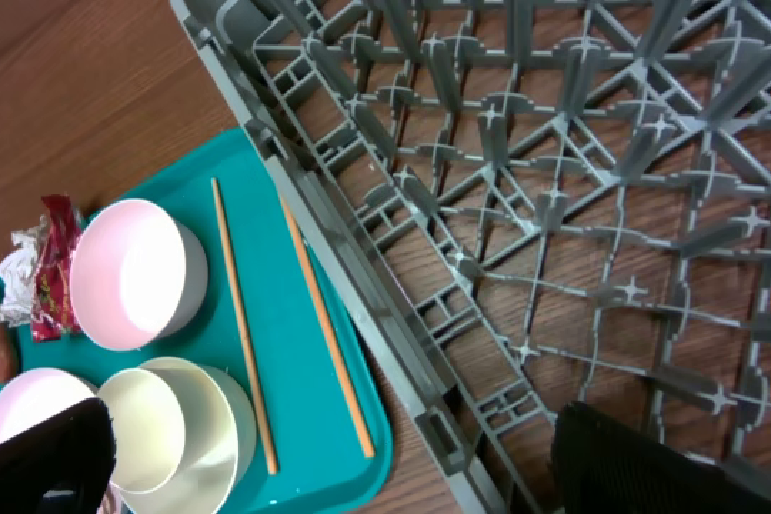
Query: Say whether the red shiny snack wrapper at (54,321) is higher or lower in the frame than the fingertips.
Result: higher
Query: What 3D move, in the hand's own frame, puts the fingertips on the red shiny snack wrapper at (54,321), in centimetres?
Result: 24.9 cm to the left / 15.4 cm down / 27.6 cm forward
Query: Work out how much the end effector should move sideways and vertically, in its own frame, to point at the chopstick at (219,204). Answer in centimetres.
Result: 9.7 cm to the left / 5.3 cm down
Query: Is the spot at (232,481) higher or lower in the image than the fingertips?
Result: lower
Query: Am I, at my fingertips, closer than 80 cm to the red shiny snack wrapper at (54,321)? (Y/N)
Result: Y
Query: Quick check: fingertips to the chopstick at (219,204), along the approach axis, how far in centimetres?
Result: 30.2 cm
